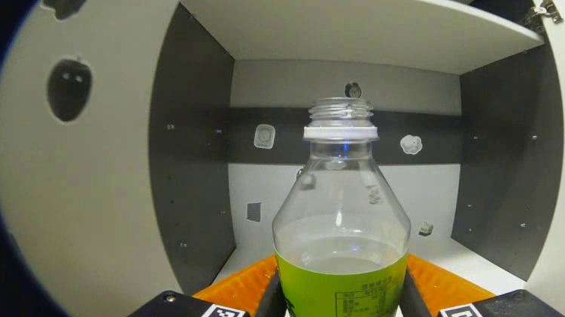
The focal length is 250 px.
> Who's farther from the camera here, pixel (508, 40) or pixel (280, 251)?
Pixel (508, 40)
> Note to self: check how much farther pixel (229, 265) is from the camera than pixel (208, 7). Measure in mm.
164 mm
> farther from camera: pixel (267, 7) than pixel (391, 276)?
Yes
> What distance is pixel (192, 137) from the camera at? Measure in mm.
307 mm
> Not the pixel distance, the real one: how far is pixel (208, 7) from pixel (508, 40)? Measure in mm.
413 mm
> Estimate the distance that separates pixel (192, 137) and pixel (267, 7). Measure in mm.
207 mm
